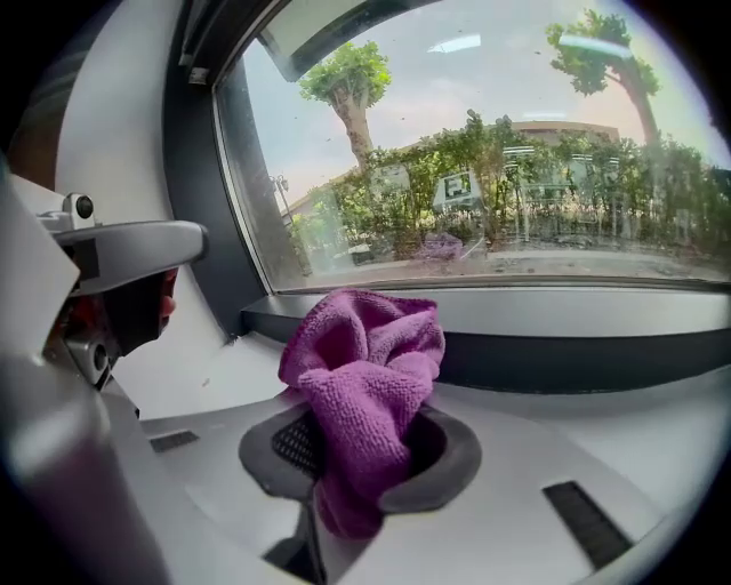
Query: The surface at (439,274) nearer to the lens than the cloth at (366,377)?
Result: No.
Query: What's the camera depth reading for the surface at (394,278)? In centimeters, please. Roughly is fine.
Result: 21 centimeters.
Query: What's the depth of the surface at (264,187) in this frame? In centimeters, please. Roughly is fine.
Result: 26 centimeters.
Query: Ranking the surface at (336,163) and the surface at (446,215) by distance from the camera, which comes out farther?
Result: The surface at (336,163).
